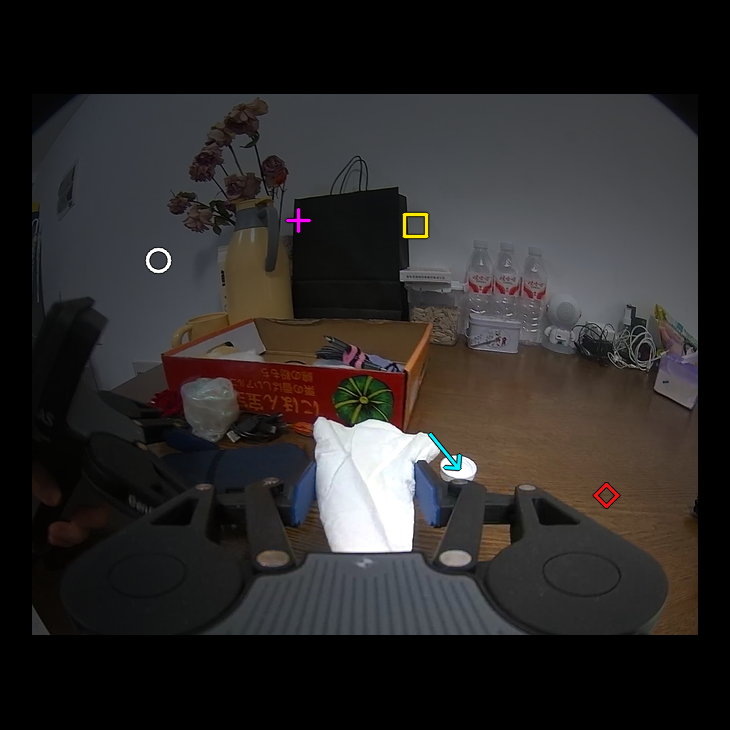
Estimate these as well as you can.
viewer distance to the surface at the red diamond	18.8 centimeters
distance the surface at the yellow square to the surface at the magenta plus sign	27.1 centimeters
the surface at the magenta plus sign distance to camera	64.5 centimeters
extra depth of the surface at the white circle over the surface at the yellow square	25.5 centimeters
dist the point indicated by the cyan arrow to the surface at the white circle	120.2 centimeters
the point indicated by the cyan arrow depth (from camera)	23.2 centimeters
